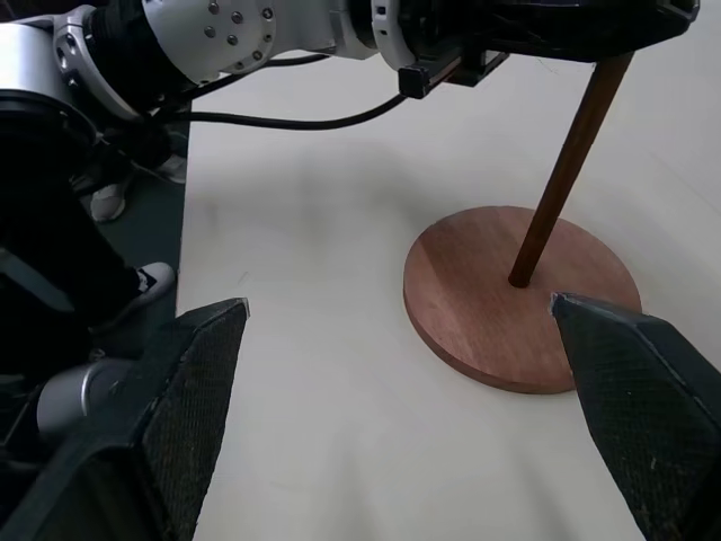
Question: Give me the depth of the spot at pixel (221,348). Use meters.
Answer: 0.086 m.

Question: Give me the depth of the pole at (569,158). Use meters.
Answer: 0.198 m.

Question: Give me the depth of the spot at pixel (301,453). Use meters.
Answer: 0.220 m.

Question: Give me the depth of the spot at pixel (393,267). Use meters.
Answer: 0.298 m.

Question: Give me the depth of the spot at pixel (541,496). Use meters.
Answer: 0.201 m.

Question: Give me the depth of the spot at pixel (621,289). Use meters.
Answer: 0.267 m.

